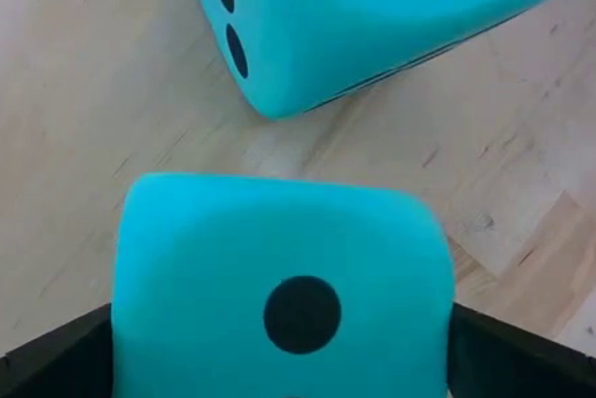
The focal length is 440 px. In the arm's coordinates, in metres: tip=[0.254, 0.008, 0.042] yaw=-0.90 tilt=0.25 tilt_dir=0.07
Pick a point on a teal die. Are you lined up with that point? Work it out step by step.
Teal die: pixel (279, 319)
Spot straight below the gripper: (282, 318)
Error right in the image ≈ -0.005 m
Error up in the image ≈ 0.005 m
Image right, in the arm's axes = (cos(yaw), sin(yaw)) = (cos(-0.90), sin(-0.90)) = (0.622, -0.783)
Image up, in the arm's axes = (-sin(yaw), cos(yaw)) = (0.783, 0.622)
Move = error right × image right + error up × image up = -0.005 × (0.622, -0.783) + 0.005 × (0.783, 0.622) = (0.001, 0.007) m
Target = tip + move = (0.254, 0.008) + (0.001, 0.007) = (0.255, 0.015) m
Length of the move = √(0.001² + 0.007²) = 0.007 m
Lined up (within 0.02 m)? 0.007 < 0.02, so yes
